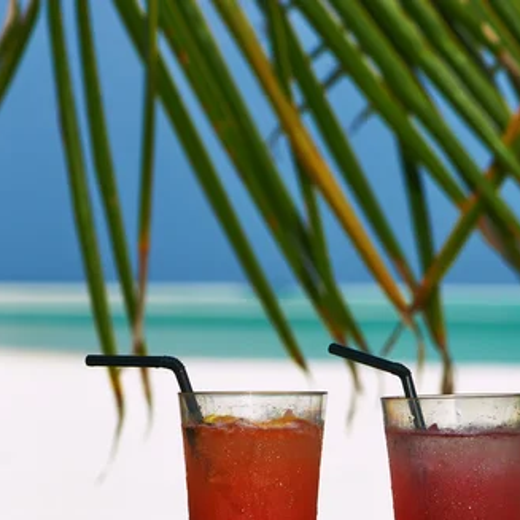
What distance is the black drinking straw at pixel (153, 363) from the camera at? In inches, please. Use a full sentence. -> From the viewpoint of this photo, the black drinking straw at pixel (153, 363) is 59.0 inches away.
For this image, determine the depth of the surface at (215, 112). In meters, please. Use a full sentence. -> Relative to the camera, the surface at (215, 112) sits at a depth of 1.845 meters.
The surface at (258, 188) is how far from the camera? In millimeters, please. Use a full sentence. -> Relative to the camera, the surface at (258, 188) sits at a depth of 1802 millimeters.
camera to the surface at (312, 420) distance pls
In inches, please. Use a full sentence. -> The camera is separated from the surface at (312, 420) by 58.5 inches.
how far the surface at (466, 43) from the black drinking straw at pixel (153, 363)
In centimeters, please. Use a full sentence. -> Between the surface at (466, 43) and the black drinking straw at pixel (153, 363), the distance is 43.2 centimeters.
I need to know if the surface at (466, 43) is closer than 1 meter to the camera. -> no
